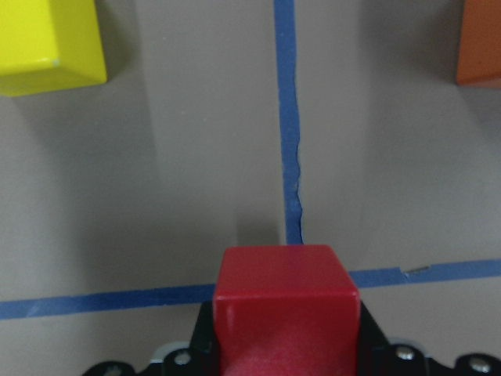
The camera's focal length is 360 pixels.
Query: What depth would a depth sensor at the camera report for the red block @ (287, 301)?
(A) 12 centimetres
(B) 23 centimetres
Result: (A)
Query: Which way, up or down in the wrist camera picture, should the jaws move so they point straight at the red block @ (287, 301)?
(A) down
(B) up
Result: (B)
